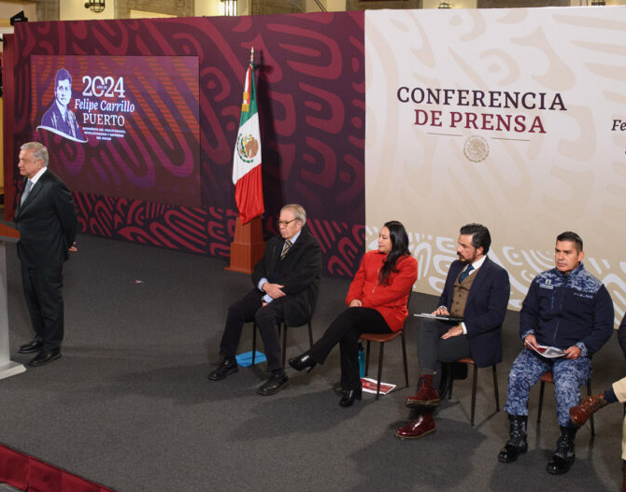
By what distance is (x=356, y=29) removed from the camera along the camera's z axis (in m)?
7.48

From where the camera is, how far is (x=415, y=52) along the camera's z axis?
7.12 metres

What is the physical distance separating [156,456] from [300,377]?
1.35m

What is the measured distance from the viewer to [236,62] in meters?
8.34

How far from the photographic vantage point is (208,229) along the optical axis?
8860mm

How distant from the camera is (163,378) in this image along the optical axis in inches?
209

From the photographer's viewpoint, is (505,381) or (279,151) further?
(279,151)

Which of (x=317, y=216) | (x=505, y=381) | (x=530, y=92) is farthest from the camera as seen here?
(x=317, y=216)

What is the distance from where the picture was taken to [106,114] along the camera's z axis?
945 cm

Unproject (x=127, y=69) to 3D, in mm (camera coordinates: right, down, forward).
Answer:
(-1941, -1849, 9184)

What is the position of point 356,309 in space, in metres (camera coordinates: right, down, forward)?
(0.24, 0.35, 4.89)

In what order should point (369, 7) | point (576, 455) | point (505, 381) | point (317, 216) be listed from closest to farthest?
1. point (576, 455)
2. point (505, 381)
3. point (317, 216)
4. point (369, 7)

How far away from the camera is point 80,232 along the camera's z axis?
33.1ft

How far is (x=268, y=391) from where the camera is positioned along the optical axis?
16.5ft

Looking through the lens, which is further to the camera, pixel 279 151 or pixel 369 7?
pixel 369 7

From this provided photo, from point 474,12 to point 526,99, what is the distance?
80cm

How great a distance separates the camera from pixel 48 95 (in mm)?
9941

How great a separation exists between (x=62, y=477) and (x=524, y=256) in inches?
162

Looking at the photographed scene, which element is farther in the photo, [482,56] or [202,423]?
[482,56]

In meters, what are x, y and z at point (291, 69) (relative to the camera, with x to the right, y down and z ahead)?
(-0.19, -1.61, 7.99)

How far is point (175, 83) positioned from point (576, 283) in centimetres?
557

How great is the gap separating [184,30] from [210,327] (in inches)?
141

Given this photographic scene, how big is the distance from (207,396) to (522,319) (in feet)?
5.99
